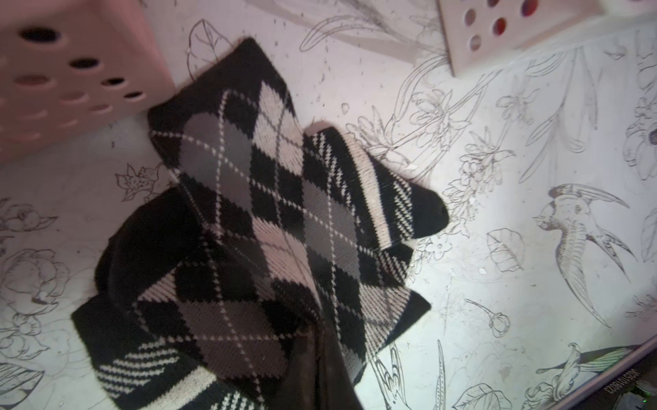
The vector from the spot at (x=569, y=177) to the argyle sock at (x=263, y=212) has a length of 10.6 inches.
The real-world distance between the spot at (x=165, y=310) and the spot at (x=276, y=173) is approximately 2.9 inches.
In camera coordinates, the spot at (x=533, y=288) has a depth of 7.9 inches.
A straight line from the spot at (x=509, y=387) to the spot at (x=66, y=134) would be 13.9 inches long.
The camera sees the argyle sock at (x=263, y=212) at a depth of 4.3 inches.
The scene depth at the spot at (x=569, y=177) is 8.1 inches.
From the look of it, the spot at (x=165, y=310) is 3.8 inches from the camera.
The z-distance from the camera to the spot at (x=406, y=155) is 6.5 inches.
